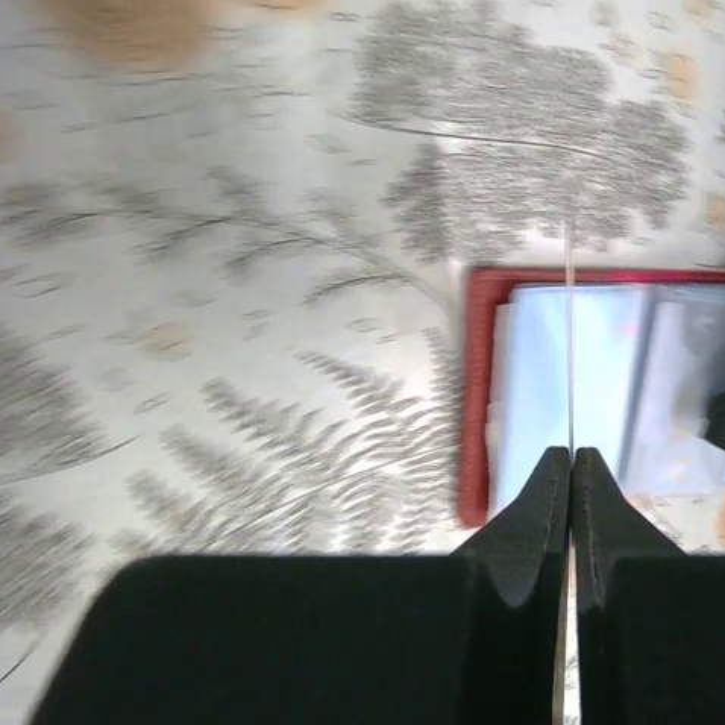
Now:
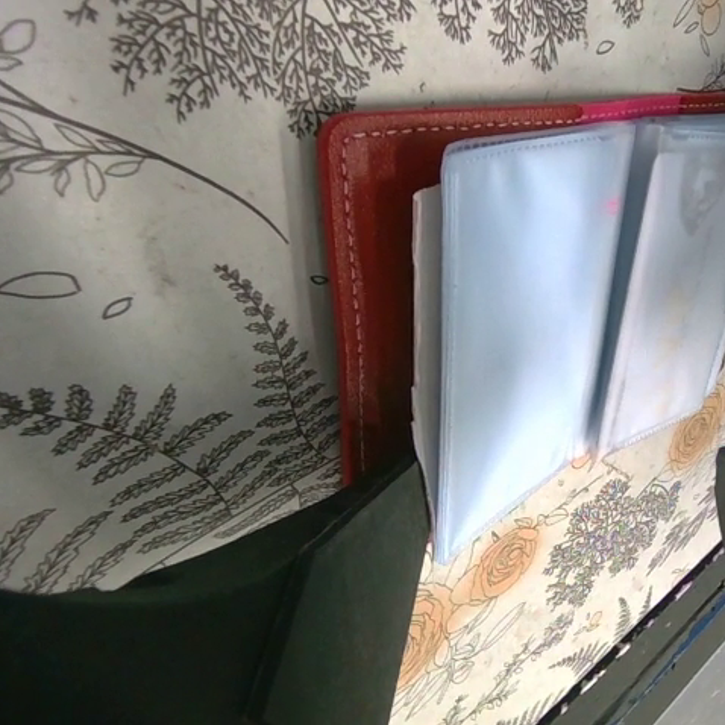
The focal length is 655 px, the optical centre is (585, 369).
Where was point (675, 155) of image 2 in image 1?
[675, 304]
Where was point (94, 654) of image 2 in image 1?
on the gripper
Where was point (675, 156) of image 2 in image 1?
[675, 305]
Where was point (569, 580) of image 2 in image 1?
hidden
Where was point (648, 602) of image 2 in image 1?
hidden
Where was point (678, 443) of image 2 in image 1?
out of view
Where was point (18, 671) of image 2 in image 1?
on the gripper
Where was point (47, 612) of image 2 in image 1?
on the gripper
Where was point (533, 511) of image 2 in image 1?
hidden
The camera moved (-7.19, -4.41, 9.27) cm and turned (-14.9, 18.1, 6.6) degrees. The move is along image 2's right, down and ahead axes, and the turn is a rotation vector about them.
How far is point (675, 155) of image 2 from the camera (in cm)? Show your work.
Match in image 1: (675, 304)
Lens distortion: small
With the camera's turn undone = (675, 304) rotated by (14.9, -18.1, -6.6) degrees = (445, 122)
Parallax in x = 445 - 675 = -230 px
Pixels from centre = 445 - 585 = -140 px
Depth = (focal length · move right - pixels from centre · move ahead) / parallax = (655 · (-7.19) - (-140) · 9.27) / (-230) = (-4709.45 - (-1297.8)) / (-230) = -3411.65 / (-230) = 14.8 cm
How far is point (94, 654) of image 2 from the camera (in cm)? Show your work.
Match in image 1: it moves with the camera, so can't triangulate
Depth by eye ≈ 4.8 cm
